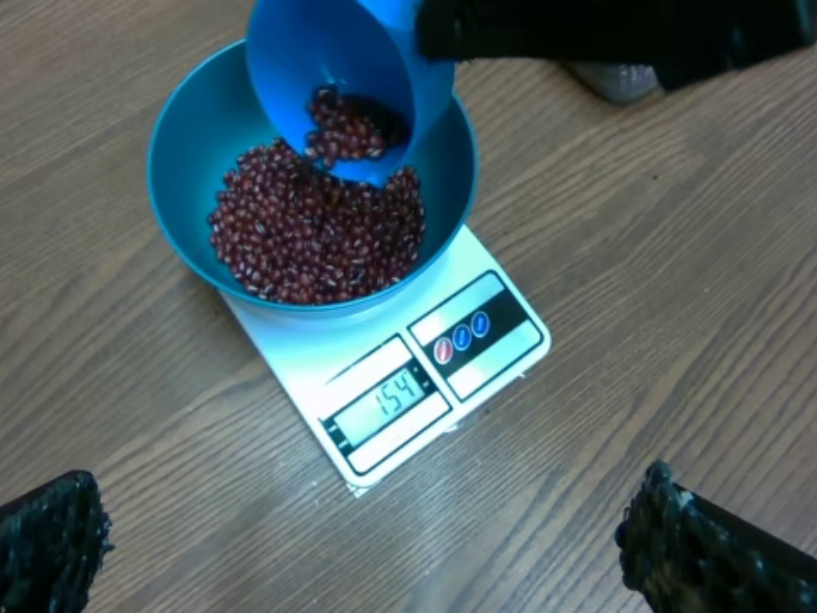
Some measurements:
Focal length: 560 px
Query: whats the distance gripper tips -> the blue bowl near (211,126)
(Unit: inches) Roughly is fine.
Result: 11 inches
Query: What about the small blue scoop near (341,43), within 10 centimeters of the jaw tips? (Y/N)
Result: N
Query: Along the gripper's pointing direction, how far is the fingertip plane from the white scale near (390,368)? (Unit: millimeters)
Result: 208 millimeters
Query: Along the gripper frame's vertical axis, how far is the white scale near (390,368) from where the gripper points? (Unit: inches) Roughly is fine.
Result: down by 4 inches
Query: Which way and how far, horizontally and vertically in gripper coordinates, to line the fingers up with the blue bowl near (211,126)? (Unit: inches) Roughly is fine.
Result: left by 4 inches and up by 1 inch
